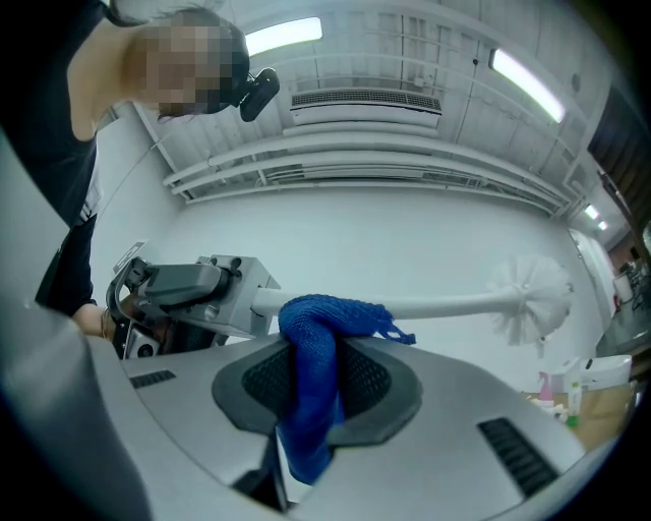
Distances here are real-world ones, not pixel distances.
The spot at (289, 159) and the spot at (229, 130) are 2.9 ft apart.
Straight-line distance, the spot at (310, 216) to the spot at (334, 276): 2.0 ft.
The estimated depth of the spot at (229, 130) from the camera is 4.1 ft.
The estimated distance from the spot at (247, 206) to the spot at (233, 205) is 0.8 ft.
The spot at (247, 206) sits 5.1 ft from the camera.
